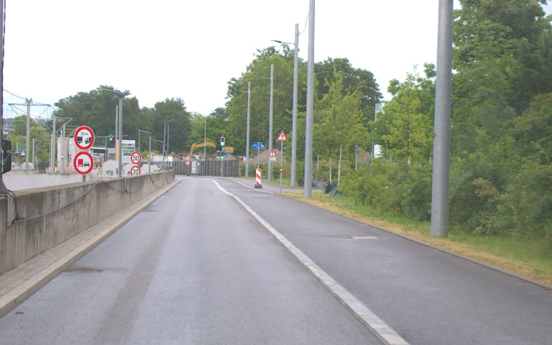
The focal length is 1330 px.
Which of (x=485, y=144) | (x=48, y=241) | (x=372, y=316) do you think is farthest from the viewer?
(x=485, y=144)

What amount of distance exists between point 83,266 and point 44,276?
7.99 feet

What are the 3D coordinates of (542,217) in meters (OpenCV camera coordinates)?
(4.53, 0.75, 22.71)

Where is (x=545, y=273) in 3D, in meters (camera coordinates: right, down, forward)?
(3.41, 1.27, 16.90)

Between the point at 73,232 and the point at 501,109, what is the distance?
15096 mm

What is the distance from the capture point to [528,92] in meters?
36.9

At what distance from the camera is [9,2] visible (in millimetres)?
16773

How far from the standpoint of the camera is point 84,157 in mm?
32242

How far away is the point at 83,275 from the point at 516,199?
12278 millimetres

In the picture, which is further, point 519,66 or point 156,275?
point 519,66

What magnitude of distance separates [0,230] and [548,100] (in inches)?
865

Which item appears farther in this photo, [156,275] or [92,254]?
[92,254]

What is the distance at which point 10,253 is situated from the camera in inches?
636

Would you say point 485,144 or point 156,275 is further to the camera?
point 485,144

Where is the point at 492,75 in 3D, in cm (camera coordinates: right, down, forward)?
(633, -280, 3904)

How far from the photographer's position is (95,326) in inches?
466

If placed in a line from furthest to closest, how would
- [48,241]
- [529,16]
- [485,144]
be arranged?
[529,16], [485,144], [48,241]

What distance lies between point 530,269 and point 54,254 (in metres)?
6.71

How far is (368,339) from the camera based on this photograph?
11.3 metres

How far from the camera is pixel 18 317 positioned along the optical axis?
40.4 ft

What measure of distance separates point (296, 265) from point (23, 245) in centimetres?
410

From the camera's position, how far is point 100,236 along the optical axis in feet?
77.6

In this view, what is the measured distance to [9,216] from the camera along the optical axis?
52.6 feet
